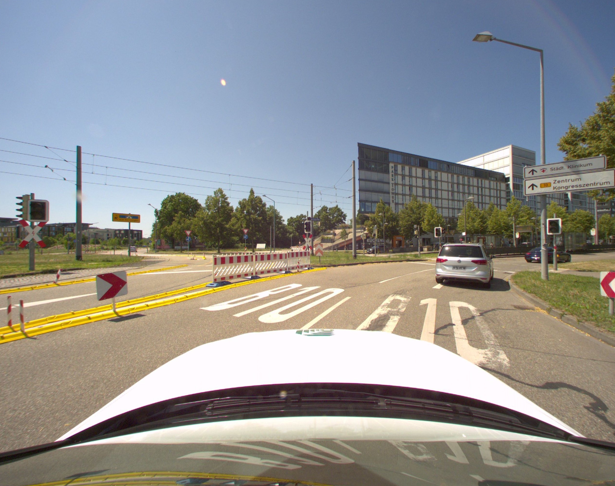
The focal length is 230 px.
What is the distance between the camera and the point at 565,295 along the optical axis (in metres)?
6.24

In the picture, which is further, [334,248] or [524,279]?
[334,248]

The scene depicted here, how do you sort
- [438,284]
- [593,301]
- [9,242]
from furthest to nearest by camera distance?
[9,242] → [438,284] → [593,301]

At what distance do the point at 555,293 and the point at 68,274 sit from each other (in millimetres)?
16785

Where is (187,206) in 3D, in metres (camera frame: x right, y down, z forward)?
(-33.90, -10.22, 66.77)

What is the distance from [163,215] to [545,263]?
72495mm

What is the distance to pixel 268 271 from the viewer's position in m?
10.8

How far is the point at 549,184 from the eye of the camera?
9.56 meters

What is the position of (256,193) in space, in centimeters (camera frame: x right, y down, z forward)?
(-1011, -969, 4706)

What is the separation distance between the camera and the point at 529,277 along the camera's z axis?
32.0 feet

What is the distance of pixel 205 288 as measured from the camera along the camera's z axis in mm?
7614

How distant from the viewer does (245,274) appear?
9.64 metres

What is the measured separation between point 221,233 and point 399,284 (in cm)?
4206

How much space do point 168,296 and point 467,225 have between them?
50.7 meters

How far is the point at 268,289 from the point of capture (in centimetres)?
761

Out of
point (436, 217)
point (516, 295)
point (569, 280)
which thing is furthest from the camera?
point (436, 217)

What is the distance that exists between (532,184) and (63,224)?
21603 millimetres

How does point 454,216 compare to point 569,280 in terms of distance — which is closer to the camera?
point 569,280

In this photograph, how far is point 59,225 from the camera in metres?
11.5

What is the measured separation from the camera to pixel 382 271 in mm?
12901

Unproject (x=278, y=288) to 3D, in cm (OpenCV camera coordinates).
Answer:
(-96, 147, 773)

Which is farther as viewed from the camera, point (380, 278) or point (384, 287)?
point (380, 278)

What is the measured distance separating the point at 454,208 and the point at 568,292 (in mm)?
82250
